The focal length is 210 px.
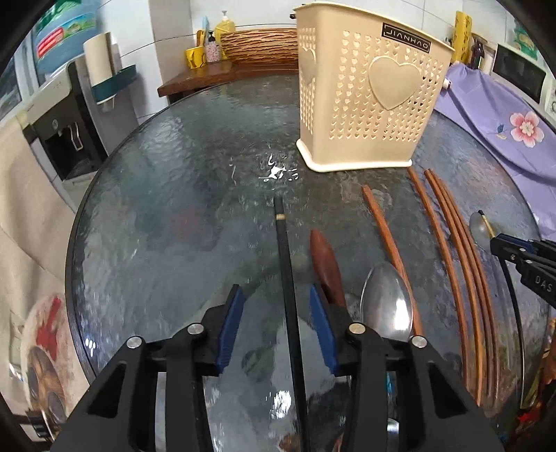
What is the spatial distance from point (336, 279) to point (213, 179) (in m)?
0.15

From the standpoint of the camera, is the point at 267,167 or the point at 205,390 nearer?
the point at 205,390

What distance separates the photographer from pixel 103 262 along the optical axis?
0.14m

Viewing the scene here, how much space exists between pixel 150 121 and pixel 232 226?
0.33m

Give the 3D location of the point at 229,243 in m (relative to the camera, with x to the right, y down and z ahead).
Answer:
(-0.035, 0.007, 0.155)

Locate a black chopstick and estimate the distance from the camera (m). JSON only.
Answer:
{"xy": [287, 264], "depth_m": 0.143}

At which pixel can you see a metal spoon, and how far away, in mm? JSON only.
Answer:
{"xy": [387, 303], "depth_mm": 105}

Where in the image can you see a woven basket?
(261,45)

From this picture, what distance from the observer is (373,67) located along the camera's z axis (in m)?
0.11

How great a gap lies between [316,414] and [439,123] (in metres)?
0.54

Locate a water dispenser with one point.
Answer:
[59, 132]

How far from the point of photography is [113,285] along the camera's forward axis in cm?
13.2

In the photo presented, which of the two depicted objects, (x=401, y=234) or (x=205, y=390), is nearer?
(x=205, y=390)

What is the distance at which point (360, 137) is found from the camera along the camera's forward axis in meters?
0.17

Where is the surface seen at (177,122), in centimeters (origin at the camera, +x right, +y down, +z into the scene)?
(-16.9, -18.7, 29.4)

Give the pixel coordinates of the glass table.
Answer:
(174, 174)

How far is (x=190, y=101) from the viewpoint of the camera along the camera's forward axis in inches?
14.08

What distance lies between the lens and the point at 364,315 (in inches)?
4.34

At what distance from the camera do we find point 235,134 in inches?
9.87

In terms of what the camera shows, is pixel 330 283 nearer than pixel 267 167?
Yes

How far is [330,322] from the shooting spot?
7.9 centimetres

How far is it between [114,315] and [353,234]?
196 millimetres
